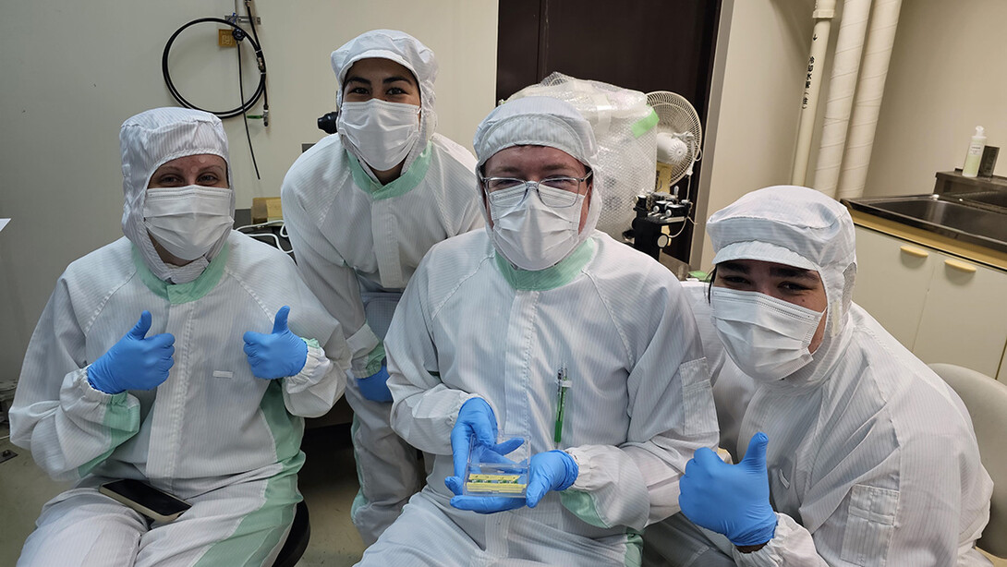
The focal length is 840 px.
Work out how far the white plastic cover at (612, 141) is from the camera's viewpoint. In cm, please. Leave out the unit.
190
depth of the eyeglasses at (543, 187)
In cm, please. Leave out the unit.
122
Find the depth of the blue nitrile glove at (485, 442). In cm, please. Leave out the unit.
114
